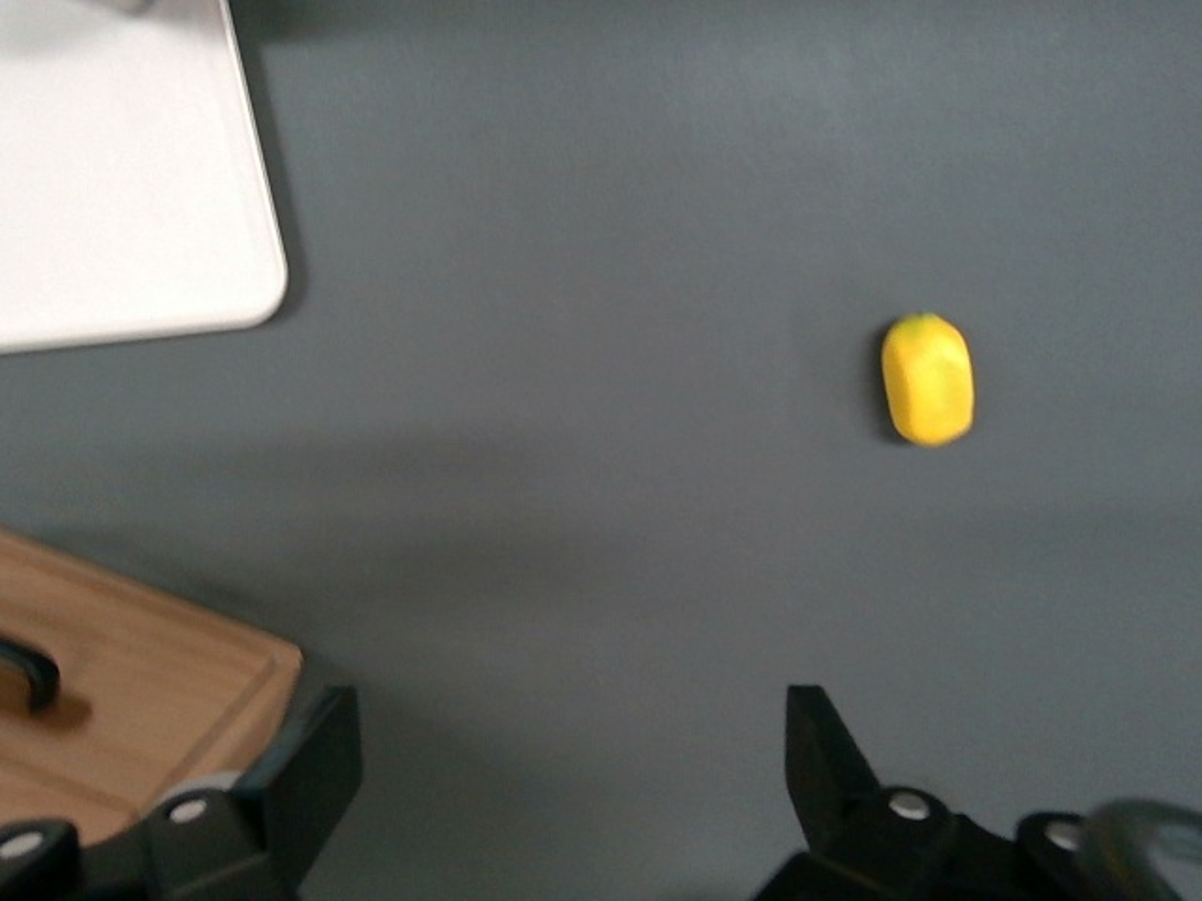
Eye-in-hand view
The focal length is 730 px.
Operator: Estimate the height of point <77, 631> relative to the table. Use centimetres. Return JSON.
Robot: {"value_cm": 6.7}
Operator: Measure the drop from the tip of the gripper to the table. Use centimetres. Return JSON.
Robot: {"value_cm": 33.6}
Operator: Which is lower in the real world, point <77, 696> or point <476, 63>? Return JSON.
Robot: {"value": "point <476, 63>"}
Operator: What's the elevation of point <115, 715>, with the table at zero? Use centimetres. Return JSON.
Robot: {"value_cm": 11.8}
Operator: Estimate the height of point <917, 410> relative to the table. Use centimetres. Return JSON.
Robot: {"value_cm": 4.2}
